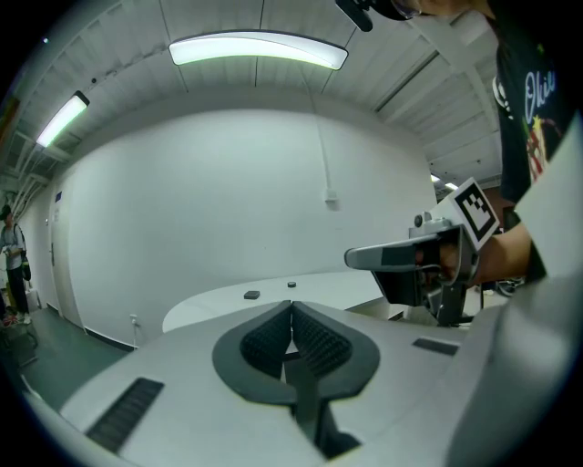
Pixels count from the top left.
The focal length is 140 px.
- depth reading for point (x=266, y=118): 38.8 inches
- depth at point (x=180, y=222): 32.5 inches
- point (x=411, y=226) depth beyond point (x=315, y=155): 7.7 inches
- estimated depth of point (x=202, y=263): 33.5 inches
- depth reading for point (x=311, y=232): 39.8 inches
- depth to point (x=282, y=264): 37.7 inches
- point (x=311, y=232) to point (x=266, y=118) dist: 42.1 inches
